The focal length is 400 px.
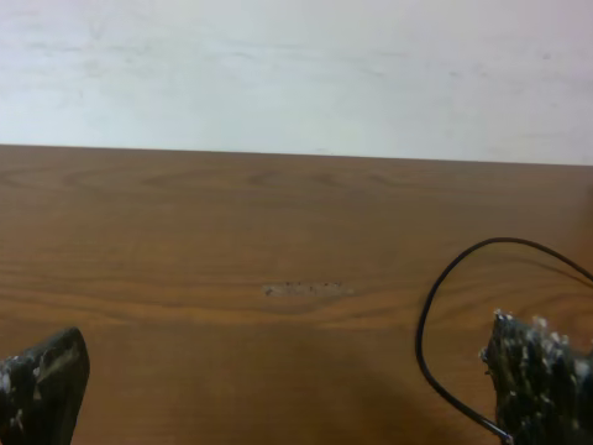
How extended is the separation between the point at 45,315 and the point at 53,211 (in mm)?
163

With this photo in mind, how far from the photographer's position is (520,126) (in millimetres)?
600

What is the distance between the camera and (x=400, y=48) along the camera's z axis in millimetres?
528

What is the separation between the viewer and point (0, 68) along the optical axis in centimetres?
50.8

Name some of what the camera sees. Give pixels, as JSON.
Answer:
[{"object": "black cable", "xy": [421, 320]}]

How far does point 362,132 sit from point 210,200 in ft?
0.824

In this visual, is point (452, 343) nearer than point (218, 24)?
Yes

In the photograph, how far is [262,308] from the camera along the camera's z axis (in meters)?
0.335

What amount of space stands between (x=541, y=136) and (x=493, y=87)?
0.388 ft

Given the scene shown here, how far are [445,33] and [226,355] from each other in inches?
18.79

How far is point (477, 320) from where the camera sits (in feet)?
1.133

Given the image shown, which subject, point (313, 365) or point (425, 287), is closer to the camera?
point (313, 365)

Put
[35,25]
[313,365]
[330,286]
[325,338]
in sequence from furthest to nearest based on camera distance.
[35,25] → [330,286] → [325,338] → [313,365]

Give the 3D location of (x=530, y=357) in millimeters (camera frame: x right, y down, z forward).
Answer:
(46, 27, 81)

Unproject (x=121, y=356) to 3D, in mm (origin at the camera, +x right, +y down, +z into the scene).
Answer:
(-126, 97, 282)

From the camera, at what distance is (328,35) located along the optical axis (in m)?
0.513

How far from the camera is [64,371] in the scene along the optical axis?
8.4 centimetres

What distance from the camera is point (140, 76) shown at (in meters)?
0.524
